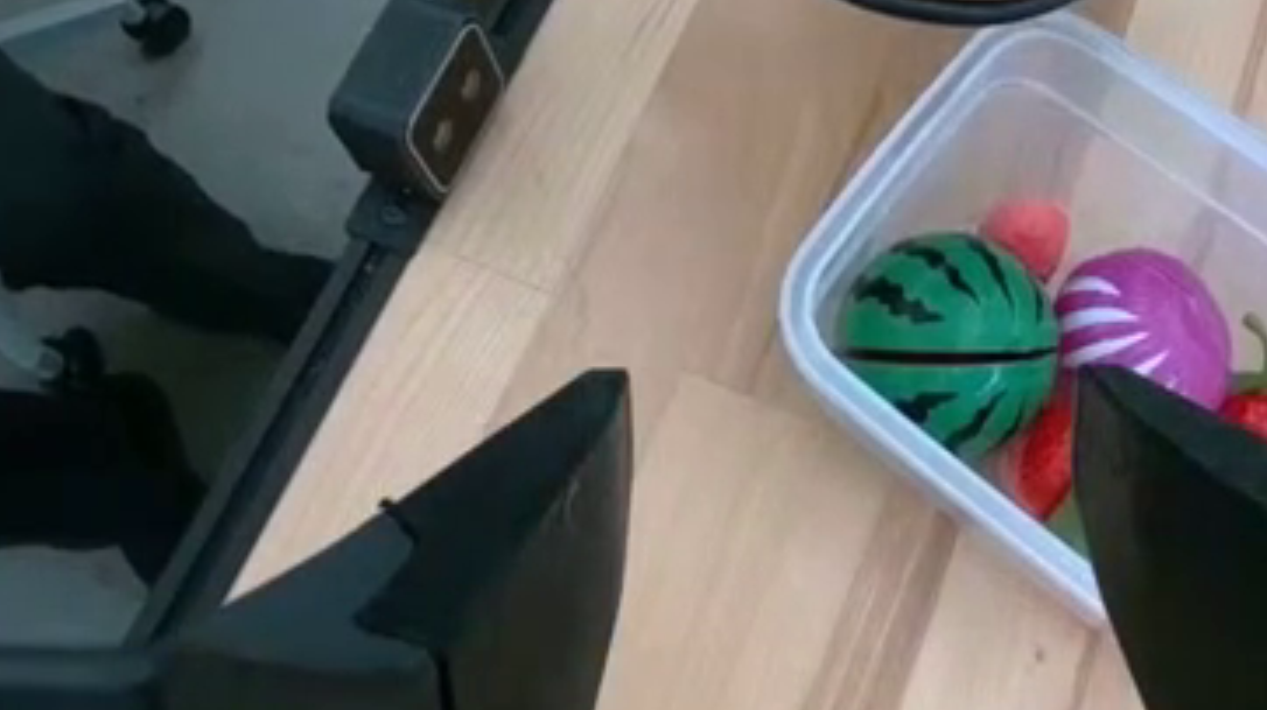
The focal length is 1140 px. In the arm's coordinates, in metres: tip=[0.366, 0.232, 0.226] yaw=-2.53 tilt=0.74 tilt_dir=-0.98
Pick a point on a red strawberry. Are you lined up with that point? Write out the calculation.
Red strawberry: pixel (1041, 452)
Spot straight below the gripper: (761, 584)
Offset right in the picture ~ 0.069 m
Offset up in the picture ~ 0.029 m
Picture right, in the arm's axes = (cos(yaw), sin(yaw)) = (cos(-2.53), sin(-2.53)) = (-0.819, -0.574)
Picture up, in the arm's axes = (-sin(yaw), cos(yaw)) = (0.574, -0.819)
Move = offset right * picture right + offset up * picture up = 0.069 * (-0.819, -0.574) + 0.029 * (0.574, -0.819) = (-0.040, -0.063) m
Target = tip + move = (0.366, 0.232) + (-0.040, -0.063) = (0.326, 0.169) m
Length of the move = sqrt((-0.040)**2 + (-0.063)**2) = 0.075 m
Lined up (within 0.02 m)? 0.075 >= 0.02, so no
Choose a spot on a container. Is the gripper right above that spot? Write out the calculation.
Container: pixel (1051, 113)
Spot straight below the gripper: (761, 584)
Offset right in the picture ~ 0.078 m
Offset up in the picture ~ 0.120 m
Picture right, in the arm's axes = (cos(yaw), sin(yaw)) = (cos(-2.53), sin(-2.53)) = (-0.819, -0.574)
Picture up, in the arm's axes = (-sin(yaw), cos(yaw)) = (0.574, -0.819)
Move = offset right * picture right + offset up * picture up = 0.078 * (-0.819, -0.574) + 0.120 * (0.574, -0.819) = (0.005, -0.143) m
Target = tip + move = (0.366, 0.232) + (0.005, -0.143) = (0.371, 0.089) m
Length of the move = sqrt(0.005**2 + (-0.143)**2) = 0.143 m
Lined up (within 0.02 m)? 0.143 >= 0.02, so no
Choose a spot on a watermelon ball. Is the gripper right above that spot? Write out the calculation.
Watermelon ball: pixel (950, 334)
Spot straight below the gripper: (761, 584)
Offset right in the picture ~ 0.045 m
Offset up in the picture ~ 0.056 m
Picture right, in the arm's axes = (cos(yaw), sin(yaw)) = (cos(-2.53), sin(-2.53)) = (-0.819, -0.574)
Picture up, in the arm's axes = (-sin(yaw), cos(yaw)) = (0.574, -0.819)
Move = offset right * picture right + offset up * picture up = 0.045 * (-0.819, -0.574) + 0.056 * (0.574, -0.819) = (-0.005, -0.072) m
Target = tip + move = (0.366, 0.232) + (-0.005, -0.072) = (0.361, 0.160) m
Length of the move = sqrt((-0.005)**2 + (-0.072)**2) = 0.072 m
Lined up (within 0.02 m)? 0.072 >= 0.02, so no
